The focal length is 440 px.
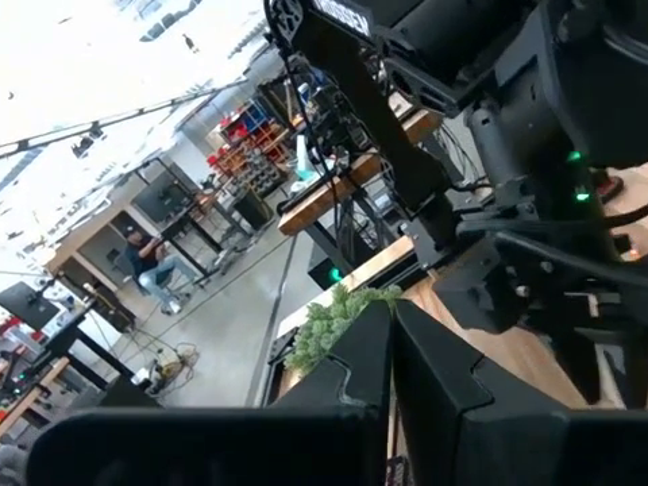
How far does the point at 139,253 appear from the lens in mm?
5373

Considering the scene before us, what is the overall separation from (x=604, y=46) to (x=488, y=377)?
16.8 cm

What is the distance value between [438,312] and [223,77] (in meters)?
5.246

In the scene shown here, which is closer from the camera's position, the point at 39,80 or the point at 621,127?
the point at 621,127

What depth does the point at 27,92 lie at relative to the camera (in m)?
4.118

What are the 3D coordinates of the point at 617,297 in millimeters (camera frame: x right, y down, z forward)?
(145, 27, 204)

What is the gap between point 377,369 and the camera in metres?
0.068

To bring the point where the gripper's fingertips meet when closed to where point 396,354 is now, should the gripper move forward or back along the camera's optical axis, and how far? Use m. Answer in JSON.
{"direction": "back", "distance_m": 0.021}

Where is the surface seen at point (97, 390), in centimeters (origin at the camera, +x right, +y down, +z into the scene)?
(-178.7, 117.7, 359.0)

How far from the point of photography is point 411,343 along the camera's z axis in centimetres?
8.1

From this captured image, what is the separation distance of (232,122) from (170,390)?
10.369 ft

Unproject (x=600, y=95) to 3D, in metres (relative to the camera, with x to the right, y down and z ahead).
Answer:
(0.114, -0.061, 0.171)

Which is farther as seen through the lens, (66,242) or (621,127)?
(66,242)

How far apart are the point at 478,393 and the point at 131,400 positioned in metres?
3.919

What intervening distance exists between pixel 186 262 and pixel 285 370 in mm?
5055

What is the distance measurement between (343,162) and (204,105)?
4.161 metres

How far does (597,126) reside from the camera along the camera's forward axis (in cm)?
17.3

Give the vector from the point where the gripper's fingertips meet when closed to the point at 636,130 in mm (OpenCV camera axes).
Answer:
(111, -67, 63)

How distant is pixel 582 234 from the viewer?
0.694 feet

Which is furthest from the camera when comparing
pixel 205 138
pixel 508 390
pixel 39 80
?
pixel 205 138

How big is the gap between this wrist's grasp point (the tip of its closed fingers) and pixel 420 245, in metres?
0.615

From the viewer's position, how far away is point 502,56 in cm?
22.3

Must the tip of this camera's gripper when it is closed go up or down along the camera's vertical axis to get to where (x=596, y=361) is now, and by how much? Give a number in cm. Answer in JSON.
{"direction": "down", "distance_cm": 4.8}

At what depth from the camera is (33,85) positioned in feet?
13.555

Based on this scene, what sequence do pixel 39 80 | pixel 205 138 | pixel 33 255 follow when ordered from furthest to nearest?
pixel 205 138 > pixel 33 255 > pixel 39 80

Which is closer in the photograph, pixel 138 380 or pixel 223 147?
pixel 138 380

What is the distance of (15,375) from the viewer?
139.89 inches
